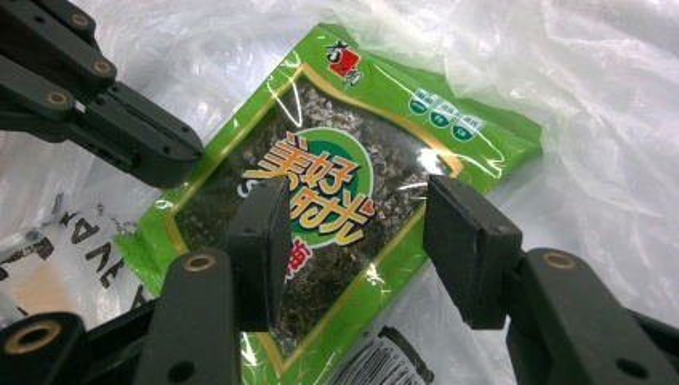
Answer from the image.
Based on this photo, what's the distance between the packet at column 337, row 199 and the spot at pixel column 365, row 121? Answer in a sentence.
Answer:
The distance of the packet at column 337, row 199 from the spot at pixel column 365, row 121 is about 34 mm.
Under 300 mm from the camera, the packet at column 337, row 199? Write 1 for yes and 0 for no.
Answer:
1
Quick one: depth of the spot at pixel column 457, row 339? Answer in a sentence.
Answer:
Measured from the camera, the spot at pixel column 457, row 339 is 118 mm away.
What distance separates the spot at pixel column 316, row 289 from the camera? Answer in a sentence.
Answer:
The image puts the spot at pixel column 316, row 289 at a depth of 124 mm.
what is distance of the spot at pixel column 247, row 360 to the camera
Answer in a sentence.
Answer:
In camera coordinates, the spot at pixel column 247, row 360 has a depth of 121 mm.
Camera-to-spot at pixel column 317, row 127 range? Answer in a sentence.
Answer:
The range from the camera to the spot at pixel column 317, row 127 is 147 mm.
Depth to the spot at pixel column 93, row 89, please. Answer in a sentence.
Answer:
The spot at pixel column 93, row 89 lies at roughly 135 mm from the camera.
